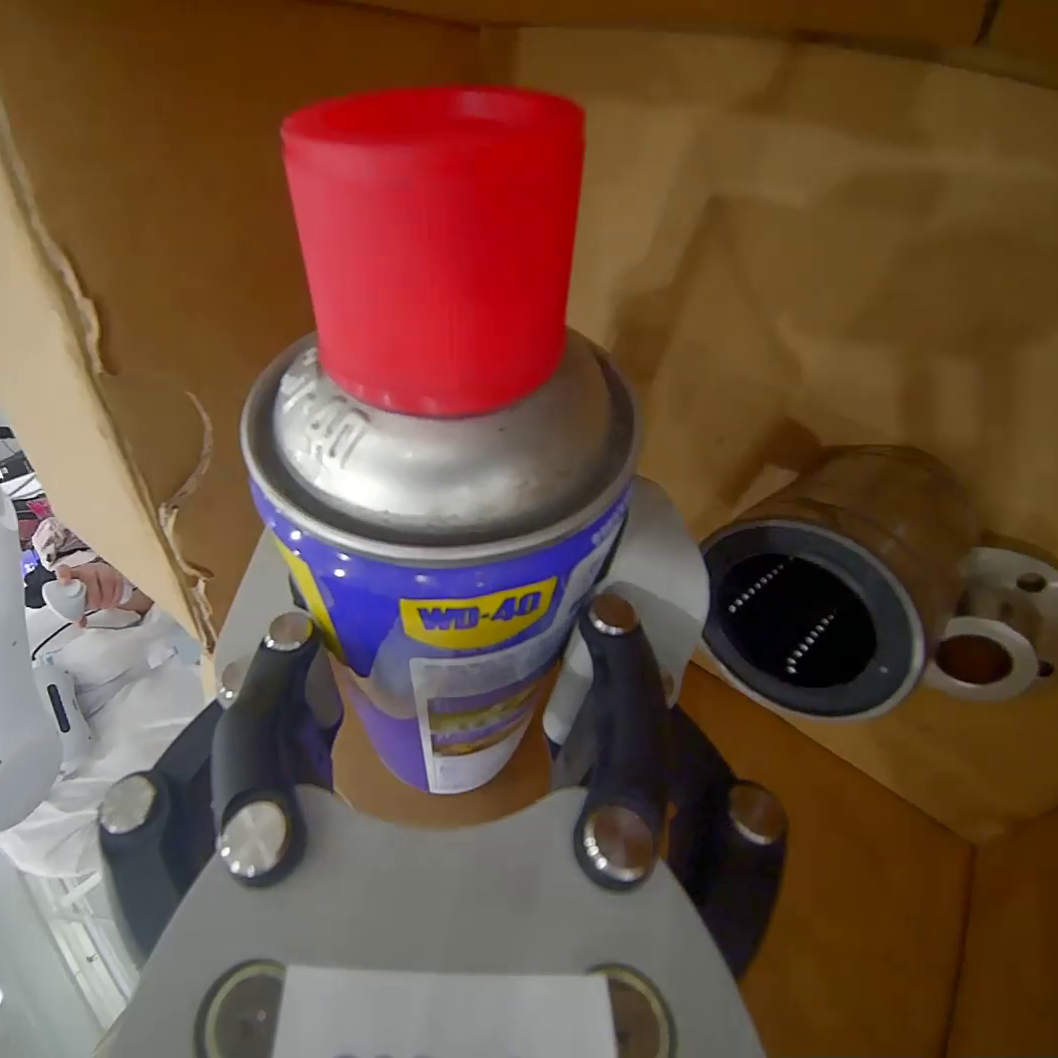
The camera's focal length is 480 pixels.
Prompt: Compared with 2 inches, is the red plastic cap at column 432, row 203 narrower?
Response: yes

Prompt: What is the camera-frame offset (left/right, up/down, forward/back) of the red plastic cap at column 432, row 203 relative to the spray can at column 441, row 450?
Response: left: 0.0 inches, up: 0.9 inches and back: 0.7 inches

